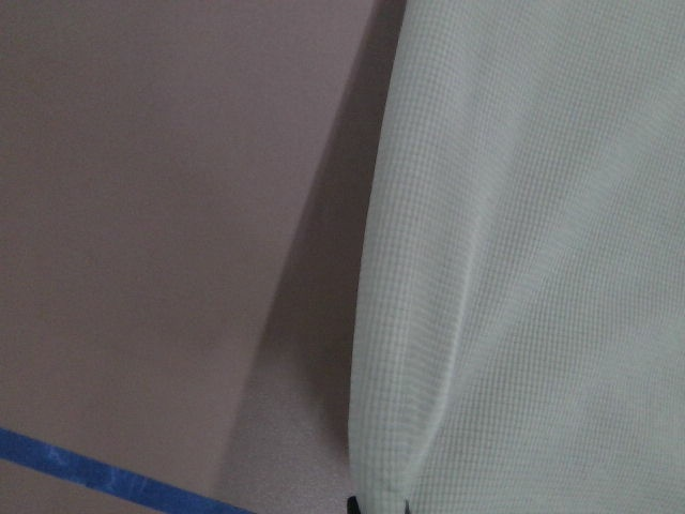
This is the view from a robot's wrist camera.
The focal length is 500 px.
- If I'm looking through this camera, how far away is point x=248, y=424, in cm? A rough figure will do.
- 18 centimeters.
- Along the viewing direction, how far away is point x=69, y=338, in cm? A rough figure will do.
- About 17 centimeters.
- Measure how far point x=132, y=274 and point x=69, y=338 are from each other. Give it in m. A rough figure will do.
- About 0.03 meters, straight-line.
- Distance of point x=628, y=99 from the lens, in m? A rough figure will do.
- It's roughly 0.20 meters from the lens.
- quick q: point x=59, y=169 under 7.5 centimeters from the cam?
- no
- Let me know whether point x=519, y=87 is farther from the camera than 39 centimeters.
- no
